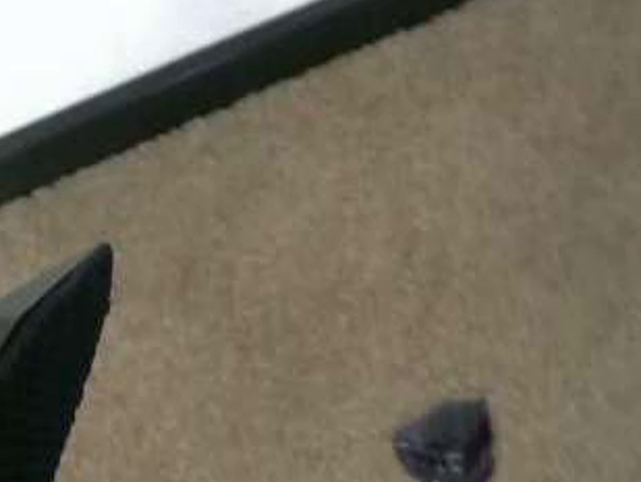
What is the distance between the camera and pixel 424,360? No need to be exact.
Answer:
roughly 44 cm
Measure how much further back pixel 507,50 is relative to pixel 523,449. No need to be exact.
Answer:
roughly 8 cm
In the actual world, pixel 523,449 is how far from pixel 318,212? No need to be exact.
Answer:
roughly 18 cm
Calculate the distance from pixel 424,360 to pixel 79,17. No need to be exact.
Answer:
roughly 26 cm
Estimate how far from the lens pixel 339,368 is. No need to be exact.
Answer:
roughly 44 cm
